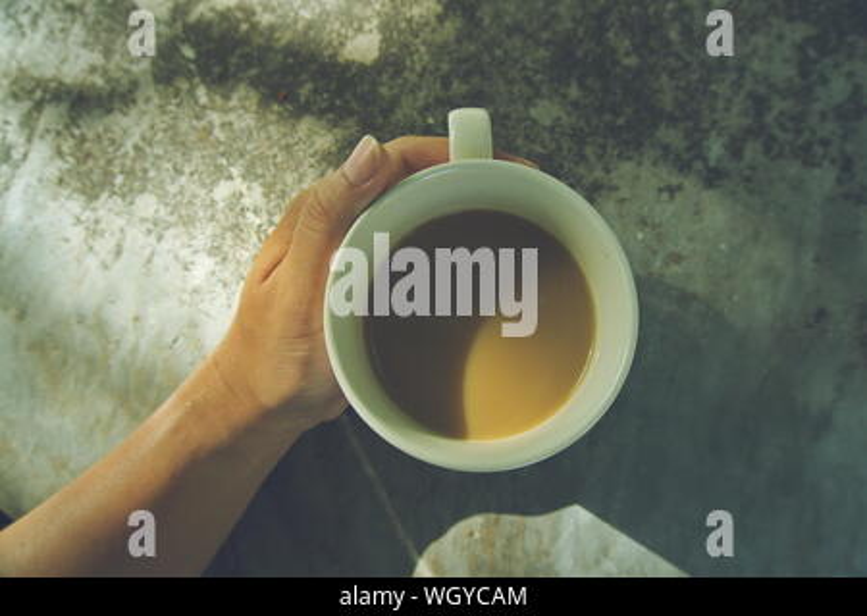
Operator: Depth check: which is nearer the camera, the white ceramic mug or the spot at (35, 54)?
Robot: the white ceramic mug
Operator: How far off is the spot at (35, 54) from the white ceramic mug @ (550, 216)?
Robot: around 10.2 in
Operator: Let me know the depth of the spot at (257, 66).
Robot: around 18.6 in
Operator: I'd like the distance from the camera to the spot at (68, 129).
Robot: around 19.2 in
Operator: What is the true 3D distance from the spot at (68, 129) to the spot at (257, 66)?
Robot: around 3.4 in
Operator: If I'm looking through this camera, how far away is the spot at (91, 195)?
Robot: around 19.1 in
